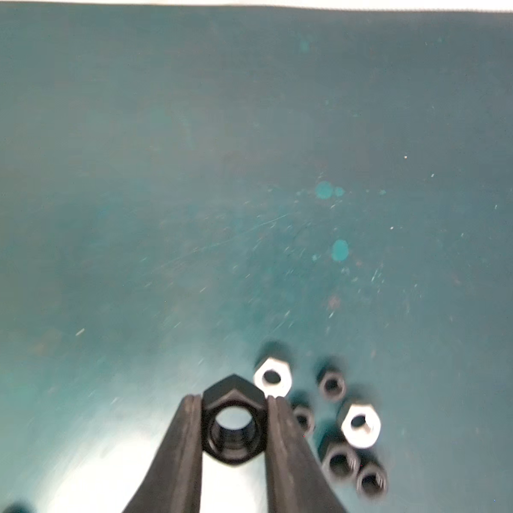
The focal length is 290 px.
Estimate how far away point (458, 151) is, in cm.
21.9
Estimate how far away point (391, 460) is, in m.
0.202
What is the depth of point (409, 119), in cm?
22.3
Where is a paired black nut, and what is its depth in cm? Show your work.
Pixel: (371, 478)
Edges: (355, 480), (387, 480)
Size in the image = 387 − 355 = 32 px
True size ≈ 2.2 cm
Depth = focal length × true size ÷ size in the image = 290 × 2.2 ÷ 32 = 19.9 cm
